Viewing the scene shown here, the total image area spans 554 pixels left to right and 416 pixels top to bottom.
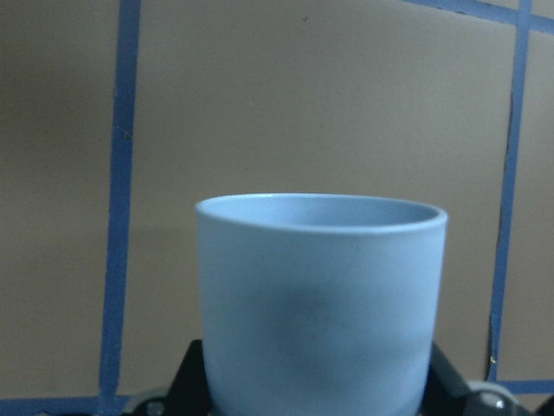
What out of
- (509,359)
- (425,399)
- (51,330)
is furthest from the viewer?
(509,359)

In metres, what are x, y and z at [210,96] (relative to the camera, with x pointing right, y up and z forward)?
(-0.035, 0.059, 0.210)

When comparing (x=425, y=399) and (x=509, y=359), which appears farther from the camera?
(x=509, y=359)

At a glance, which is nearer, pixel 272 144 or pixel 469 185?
pixel 272 144

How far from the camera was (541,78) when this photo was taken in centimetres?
26.7

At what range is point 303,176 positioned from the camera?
22.7cm

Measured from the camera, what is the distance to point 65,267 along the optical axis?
0.645ft

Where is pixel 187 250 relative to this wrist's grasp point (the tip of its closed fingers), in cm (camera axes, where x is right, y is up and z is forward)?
(-6.0, 3.6, 5.2)

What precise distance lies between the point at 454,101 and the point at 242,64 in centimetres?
13.4

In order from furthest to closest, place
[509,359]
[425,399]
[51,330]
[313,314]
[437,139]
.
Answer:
[509,359] → [437,139] → [51,330] → [425,399] → [313,314]

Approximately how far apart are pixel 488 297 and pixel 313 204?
0.527ft

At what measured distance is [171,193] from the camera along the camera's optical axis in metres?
0.208

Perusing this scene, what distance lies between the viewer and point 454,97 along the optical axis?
250 millimetres

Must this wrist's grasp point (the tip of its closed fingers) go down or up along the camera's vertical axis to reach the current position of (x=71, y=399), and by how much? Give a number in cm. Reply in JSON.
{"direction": "down", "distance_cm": 3.8}

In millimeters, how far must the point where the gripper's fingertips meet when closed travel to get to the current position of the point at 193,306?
79

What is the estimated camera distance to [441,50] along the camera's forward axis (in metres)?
0.245

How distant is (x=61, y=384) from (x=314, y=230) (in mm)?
169

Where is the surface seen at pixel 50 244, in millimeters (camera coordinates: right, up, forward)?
(-110, -17, 194)

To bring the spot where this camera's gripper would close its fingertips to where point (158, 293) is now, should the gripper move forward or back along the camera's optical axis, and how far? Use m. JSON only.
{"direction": "forward", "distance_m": 0.049}

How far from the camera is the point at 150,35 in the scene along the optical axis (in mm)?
201

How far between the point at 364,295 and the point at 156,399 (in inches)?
2.54

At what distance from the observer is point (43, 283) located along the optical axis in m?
0.195

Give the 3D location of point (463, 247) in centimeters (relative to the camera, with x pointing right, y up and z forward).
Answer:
(12.0, -2.4, 25.9)

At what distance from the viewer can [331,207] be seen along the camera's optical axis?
186 millimetres

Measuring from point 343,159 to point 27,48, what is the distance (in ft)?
0.551

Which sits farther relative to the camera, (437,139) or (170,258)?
(437,139)

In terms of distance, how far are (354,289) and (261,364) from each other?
34mm
